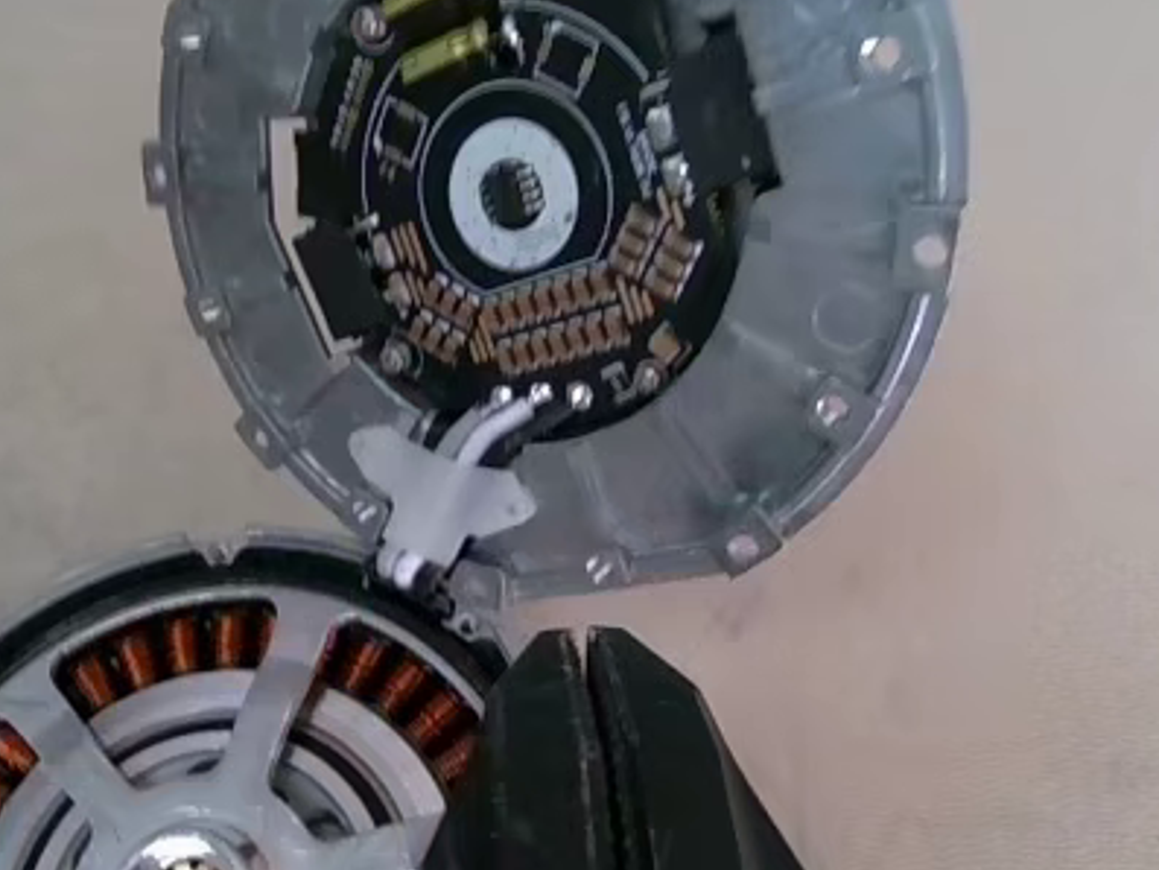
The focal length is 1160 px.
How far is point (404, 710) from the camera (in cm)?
11.1
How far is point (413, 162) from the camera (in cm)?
12.2
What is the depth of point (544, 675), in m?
0.09
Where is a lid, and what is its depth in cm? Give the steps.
Position in the image: (556, 167)
Endpoints: (159, 202), (961, 202)
Span in the image = 961 − 159 = 802 px
True span ≈ 8.4 cm
Depth = focal length × true span / span in the image = 1160 × 8.4 / 802 = 12.1 cm
